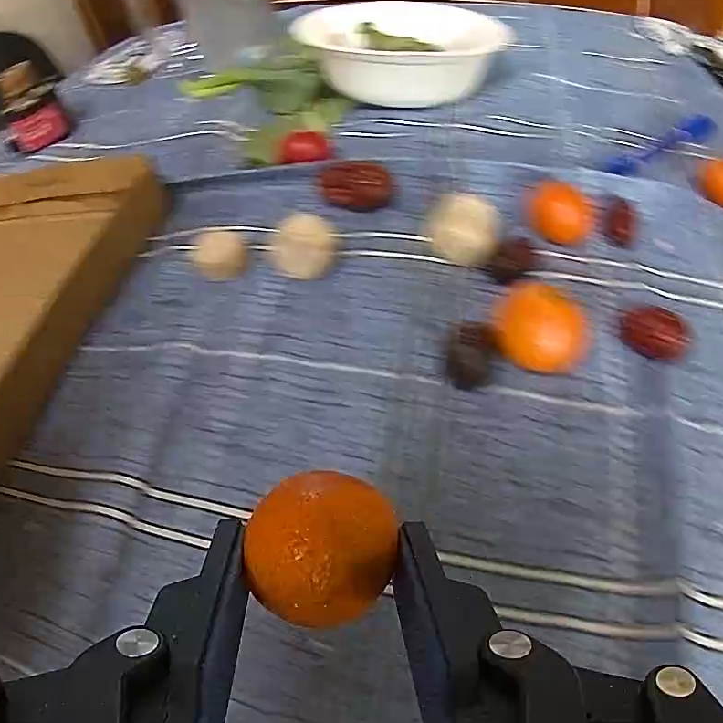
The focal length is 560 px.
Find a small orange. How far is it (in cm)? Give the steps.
Location: (321, 536)
Edge pixels: (320, 471), (320, 627)
Span in the image = 627 - 471 = 156 px
Actual span ~ 3.1 cm
Distance = focal length * actual span / span in the image = 560 * 3.1 / 156 = 11.1 cm
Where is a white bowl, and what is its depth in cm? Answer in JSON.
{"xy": [367, 75], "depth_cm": 32.4}
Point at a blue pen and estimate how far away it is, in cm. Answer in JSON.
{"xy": [696, 128], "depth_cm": 28.7}
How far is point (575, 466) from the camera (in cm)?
18.6
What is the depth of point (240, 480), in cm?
21.0
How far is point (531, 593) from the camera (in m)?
0.16
